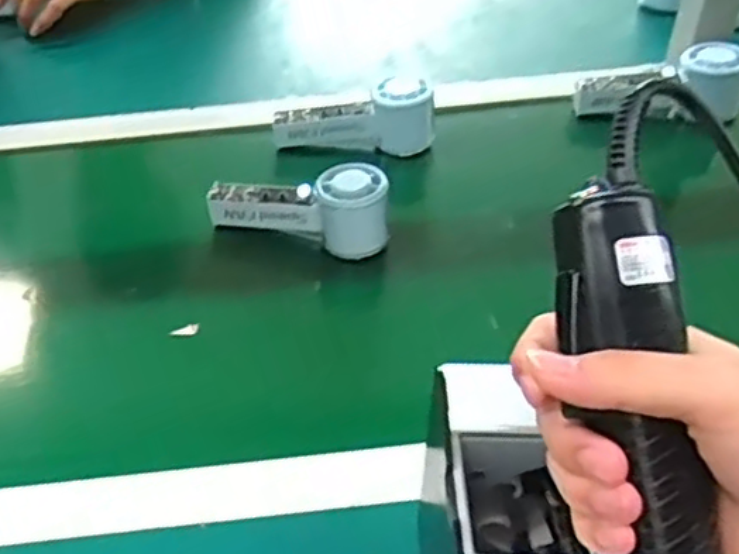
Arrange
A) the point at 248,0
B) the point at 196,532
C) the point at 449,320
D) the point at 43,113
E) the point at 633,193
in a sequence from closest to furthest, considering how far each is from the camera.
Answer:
1. the point at 633,193
2. the point at 196,532
3. the point at 449,320
4. the point at 43,113
5. the point at 248,0

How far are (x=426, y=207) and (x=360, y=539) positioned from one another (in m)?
0.390

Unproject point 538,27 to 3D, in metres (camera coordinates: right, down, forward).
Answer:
(0.198, -0.301, 1.058)

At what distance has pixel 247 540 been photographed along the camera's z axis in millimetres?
507

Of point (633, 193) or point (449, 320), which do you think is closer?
point (633, 193)

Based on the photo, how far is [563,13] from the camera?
1.077 metres

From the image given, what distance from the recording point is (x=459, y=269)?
79.5cm

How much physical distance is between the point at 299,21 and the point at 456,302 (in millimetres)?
459

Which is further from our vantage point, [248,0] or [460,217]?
[248,0]

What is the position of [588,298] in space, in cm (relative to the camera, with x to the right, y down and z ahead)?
(7.5, 0.7, 31.2)

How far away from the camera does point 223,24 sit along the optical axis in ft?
3.398

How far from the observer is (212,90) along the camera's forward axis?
935mm

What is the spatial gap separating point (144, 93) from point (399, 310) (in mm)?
404

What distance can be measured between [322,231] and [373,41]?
38.3cm

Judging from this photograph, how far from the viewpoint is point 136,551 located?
1.651 ft

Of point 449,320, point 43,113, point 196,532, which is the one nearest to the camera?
point 196,532

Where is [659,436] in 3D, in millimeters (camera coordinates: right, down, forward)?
(97, 54, 308)

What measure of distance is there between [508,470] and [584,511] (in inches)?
3.65

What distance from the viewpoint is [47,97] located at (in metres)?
0.896

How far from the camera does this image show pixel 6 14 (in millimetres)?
971

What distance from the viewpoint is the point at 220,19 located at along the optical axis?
1046 millimetres

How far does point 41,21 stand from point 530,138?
570mm
